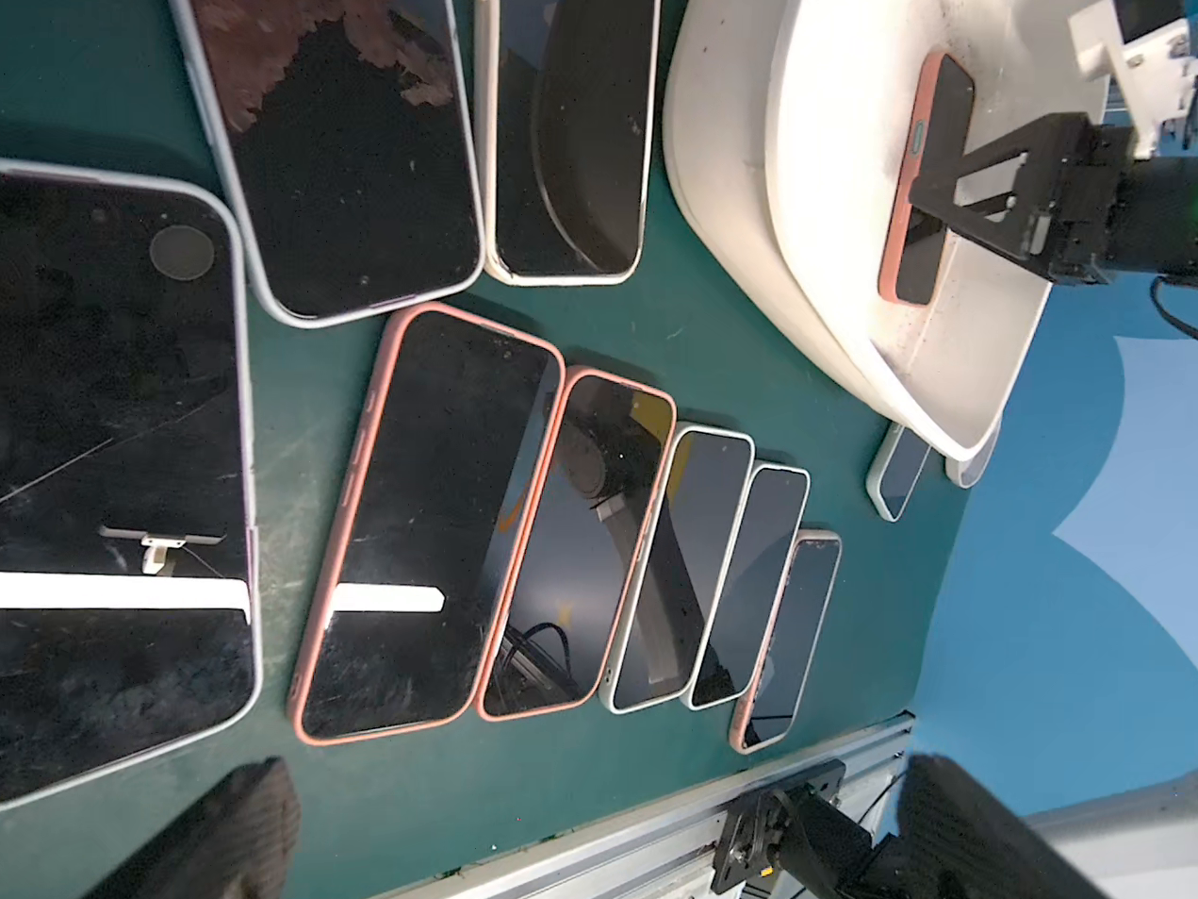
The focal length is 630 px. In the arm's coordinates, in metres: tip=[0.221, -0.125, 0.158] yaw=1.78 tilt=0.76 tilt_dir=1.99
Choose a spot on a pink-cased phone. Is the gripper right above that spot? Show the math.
Pink-cased phone: at (426, 308)
Spot straight below the gripper: (278, 466)
Gap right in the image ≈ 0.049 m
Gap up in the image ≈ 0.041 m
Image right, in the arm's axes = (cos(yaw), sin(yaw)) = (cos(1.78), sin(1.78)) = (-0.208, 0.978)
Image up, in the arm's axes = (-sin(yaw), cos(yaw)) = (-0.978, -0.208)
Move = gap right × image right + gap up × image up = 0.049 × (-0.208, 0.978) + 0.041 × (-0.978, -0.208) = (-0.050, 0.039) m
Goal = tip + move = (0.221, -0.125) + (-0.050, 0.039) = (0.171, -0.086) m
Distance to move = √((-0.050)² + 0.039²) = 0.063 m
Lined up (within 0.02 m)? 0.063 ≥ 0.02, so no
